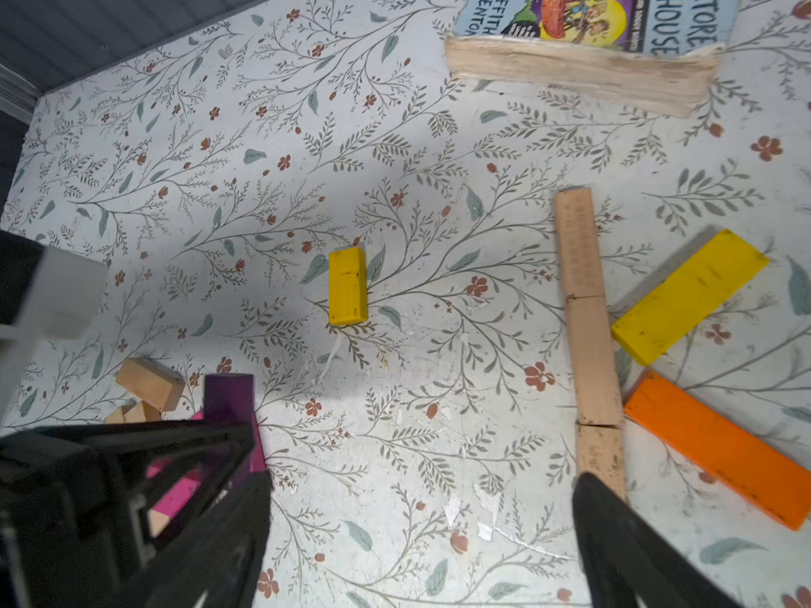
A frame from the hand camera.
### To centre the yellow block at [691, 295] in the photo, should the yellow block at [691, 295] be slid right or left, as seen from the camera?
Left.

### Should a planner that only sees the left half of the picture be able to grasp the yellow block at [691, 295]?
No.

